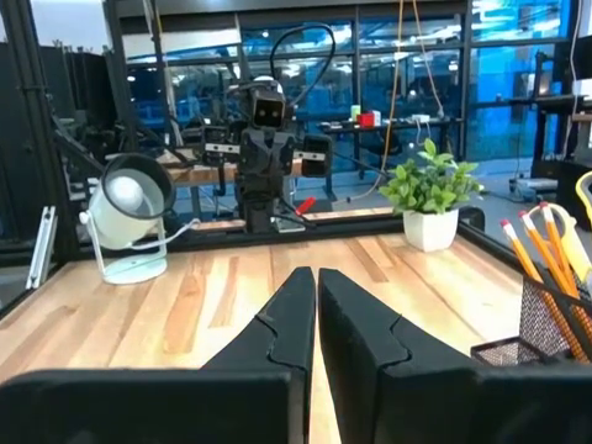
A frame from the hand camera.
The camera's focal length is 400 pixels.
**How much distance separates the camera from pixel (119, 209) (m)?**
Close to 0.547 m.

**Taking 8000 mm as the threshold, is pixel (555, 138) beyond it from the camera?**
No.

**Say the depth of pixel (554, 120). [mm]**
About 3994 mm from the camera.

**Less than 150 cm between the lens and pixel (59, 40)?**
No.

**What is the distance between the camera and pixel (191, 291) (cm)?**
The depth is 58.4 cm.

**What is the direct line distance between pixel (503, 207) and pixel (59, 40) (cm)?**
416.5 cm or so.

